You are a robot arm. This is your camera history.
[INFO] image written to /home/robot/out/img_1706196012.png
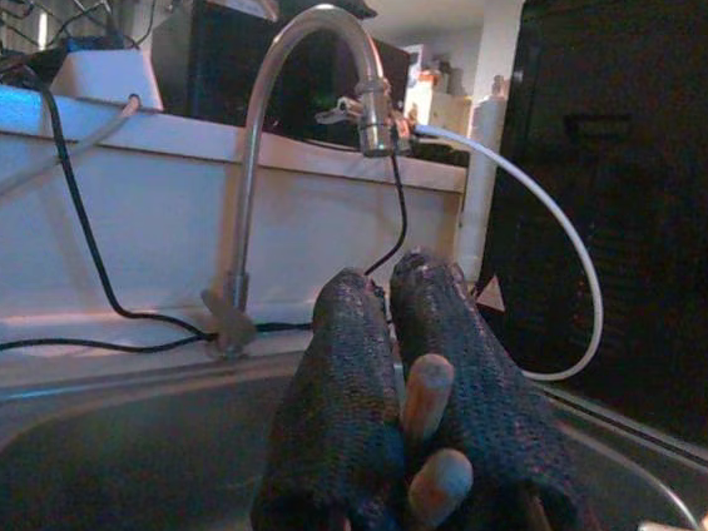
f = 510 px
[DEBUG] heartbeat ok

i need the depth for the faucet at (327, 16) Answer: 420 mm
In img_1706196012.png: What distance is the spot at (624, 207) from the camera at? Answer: 506 mm
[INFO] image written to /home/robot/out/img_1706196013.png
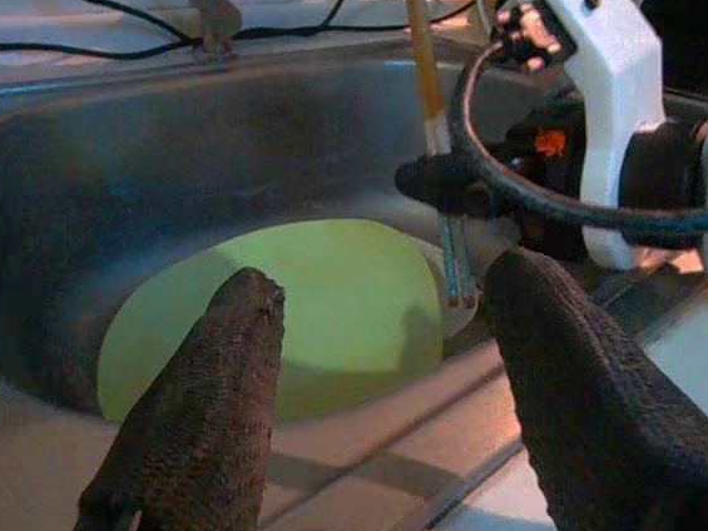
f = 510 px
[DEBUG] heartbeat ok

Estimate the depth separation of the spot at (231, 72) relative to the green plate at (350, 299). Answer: 104 mm
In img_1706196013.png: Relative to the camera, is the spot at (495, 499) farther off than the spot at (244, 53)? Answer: no
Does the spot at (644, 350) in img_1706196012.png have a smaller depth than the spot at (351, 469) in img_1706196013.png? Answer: no
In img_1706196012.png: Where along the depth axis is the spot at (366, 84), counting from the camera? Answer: 381 mm
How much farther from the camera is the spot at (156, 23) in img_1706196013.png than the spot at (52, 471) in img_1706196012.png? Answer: 59 mm
